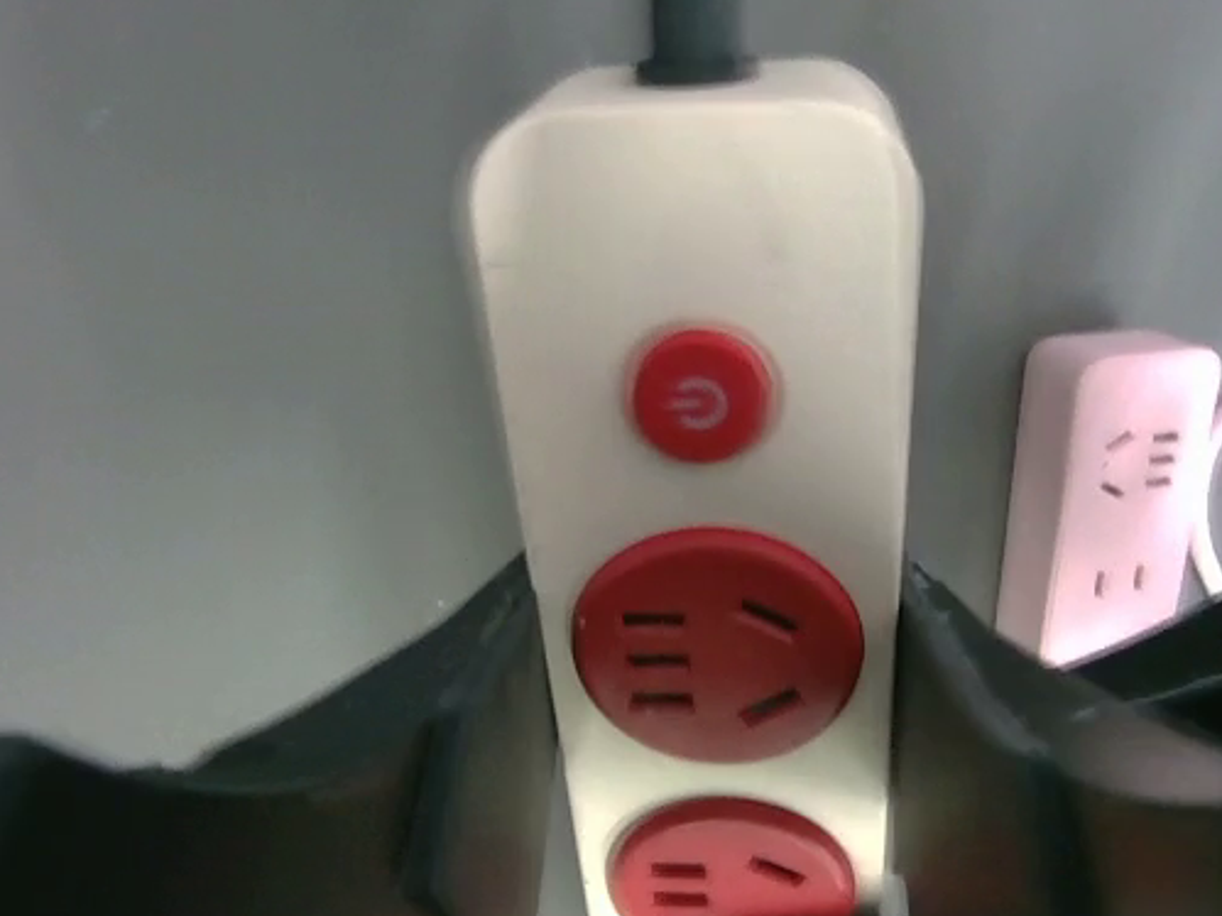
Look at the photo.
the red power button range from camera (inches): 3.7
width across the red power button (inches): 0.5
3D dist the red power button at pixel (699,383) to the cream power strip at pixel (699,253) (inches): 0.5
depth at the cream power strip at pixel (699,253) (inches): 3.6
